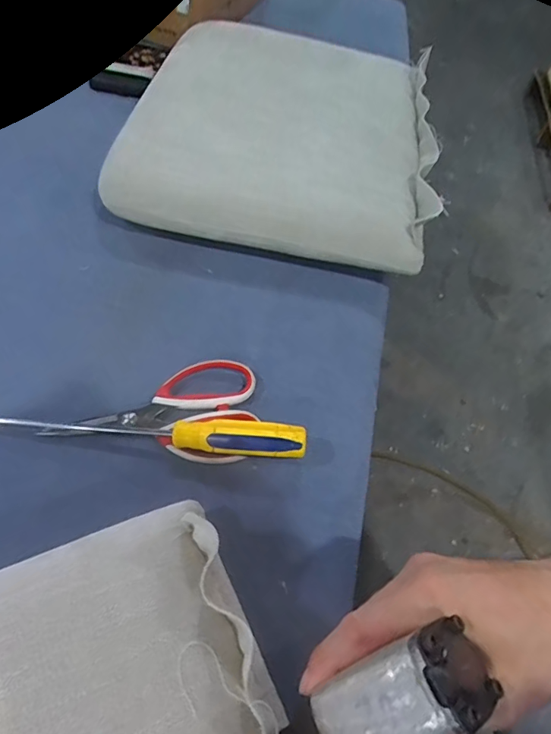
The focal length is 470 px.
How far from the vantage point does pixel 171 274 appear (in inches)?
20.47

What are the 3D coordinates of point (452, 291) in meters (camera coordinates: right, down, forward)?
(0.587, -0.250, 1.552)

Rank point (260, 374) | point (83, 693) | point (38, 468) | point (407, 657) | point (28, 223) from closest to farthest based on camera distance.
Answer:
1. point (407, 657)
2. point (83, 693)
3. point (38, 468)
4. point (260, 374)
5. point (28, 223)

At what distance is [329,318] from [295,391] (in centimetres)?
9.7

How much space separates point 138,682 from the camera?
273mm

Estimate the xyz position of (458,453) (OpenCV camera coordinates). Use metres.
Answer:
(0.486, 0.230, 1.242)

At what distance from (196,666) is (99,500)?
161 millimetres

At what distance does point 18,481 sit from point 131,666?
189 millimetres

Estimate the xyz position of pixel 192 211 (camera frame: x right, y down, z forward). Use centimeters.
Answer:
(-9.1, -17.0, 51.2)

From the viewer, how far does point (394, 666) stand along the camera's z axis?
0.231 metres

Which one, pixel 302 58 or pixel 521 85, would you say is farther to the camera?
pixel 521 85

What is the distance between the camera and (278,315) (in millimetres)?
500

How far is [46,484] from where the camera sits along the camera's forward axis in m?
0.390

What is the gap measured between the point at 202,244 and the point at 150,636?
0.405 m

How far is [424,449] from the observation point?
1299mm

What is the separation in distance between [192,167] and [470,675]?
1.671 feet

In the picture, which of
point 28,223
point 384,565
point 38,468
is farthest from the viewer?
point 384,565

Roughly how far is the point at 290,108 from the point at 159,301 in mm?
318

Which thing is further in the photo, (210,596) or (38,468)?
(38,468)

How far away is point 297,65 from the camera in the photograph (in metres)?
0.645

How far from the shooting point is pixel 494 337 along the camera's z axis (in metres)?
1.501

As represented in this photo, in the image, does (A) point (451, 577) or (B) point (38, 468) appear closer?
(A) point (451, 577)

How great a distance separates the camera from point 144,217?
20.45 inches
